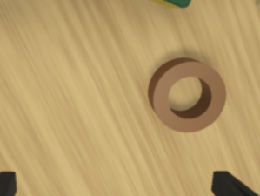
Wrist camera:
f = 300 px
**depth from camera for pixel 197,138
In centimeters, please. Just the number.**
25.9

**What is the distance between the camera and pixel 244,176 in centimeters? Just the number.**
27.5

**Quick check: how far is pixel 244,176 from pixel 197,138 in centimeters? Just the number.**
5.6

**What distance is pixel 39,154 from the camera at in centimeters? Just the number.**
24.2

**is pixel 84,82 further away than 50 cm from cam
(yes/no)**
No.

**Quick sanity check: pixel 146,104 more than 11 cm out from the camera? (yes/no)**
Yes.

